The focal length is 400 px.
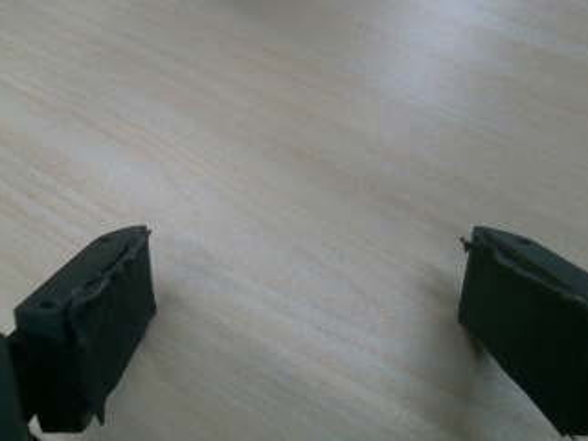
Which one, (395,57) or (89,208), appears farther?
(395,57)

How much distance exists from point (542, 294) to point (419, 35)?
0.410ft

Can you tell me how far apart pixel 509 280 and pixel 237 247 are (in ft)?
0.218

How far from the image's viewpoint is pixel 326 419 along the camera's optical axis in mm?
93

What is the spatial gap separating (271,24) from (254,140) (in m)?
0.060

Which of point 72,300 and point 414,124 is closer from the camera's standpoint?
point 72,300

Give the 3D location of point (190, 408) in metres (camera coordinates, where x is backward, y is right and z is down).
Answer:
(-0.092, -0.024, 0.044)

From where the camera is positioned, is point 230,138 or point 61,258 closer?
point 61,258

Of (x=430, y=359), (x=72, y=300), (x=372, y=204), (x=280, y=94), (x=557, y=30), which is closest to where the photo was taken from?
(x=72, y=300)

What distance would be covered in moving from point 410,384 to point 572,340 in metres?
0.043

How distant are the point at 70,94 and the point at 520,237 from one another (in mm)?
144

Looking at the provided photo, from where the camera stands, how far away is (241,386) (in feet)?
0.311

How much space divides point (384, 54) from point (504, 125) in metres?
0.050

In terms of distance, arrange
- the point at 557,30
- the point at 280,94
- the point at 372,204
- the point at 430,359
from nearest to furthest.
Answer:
the point at 430,359 → the point at 372,204 → the point at 280,94 → the point at 557,30

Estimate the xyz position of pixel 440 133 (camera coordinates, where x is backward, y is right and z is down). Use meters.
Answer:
(-0.136, 0.048, -0.029)

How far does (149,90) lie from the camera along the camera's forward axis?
13.9 cm

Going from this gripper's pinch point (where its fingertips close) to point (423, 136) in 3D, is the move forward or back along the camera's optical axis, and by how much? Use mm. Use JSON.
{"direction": "forward", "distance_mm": 22}

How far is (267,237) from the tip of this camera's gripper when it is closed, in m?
0.010

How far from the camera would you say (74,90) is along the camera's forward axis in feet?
0.452

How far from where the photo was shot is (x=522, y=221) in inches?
4.79

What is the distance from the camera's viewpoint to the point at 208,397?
0.306 ft

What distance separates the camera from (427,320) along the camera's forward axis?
106 mm

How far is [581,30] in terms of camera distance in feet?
0.542

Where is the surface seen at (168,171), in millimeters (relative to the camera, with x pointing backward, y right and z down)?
(-123, -39, -15)

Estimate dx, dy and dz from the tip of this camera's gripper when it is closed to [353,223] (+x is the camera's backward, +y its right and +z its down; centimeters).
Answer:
(-0.5, 1.5, -0.6)

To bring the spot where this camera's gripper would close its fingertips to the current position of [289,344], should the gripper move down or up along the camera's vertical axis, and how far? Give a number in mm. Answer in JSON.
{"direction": "down", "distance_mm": 25}

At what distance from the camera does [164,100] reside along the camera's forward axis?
138 millimetres
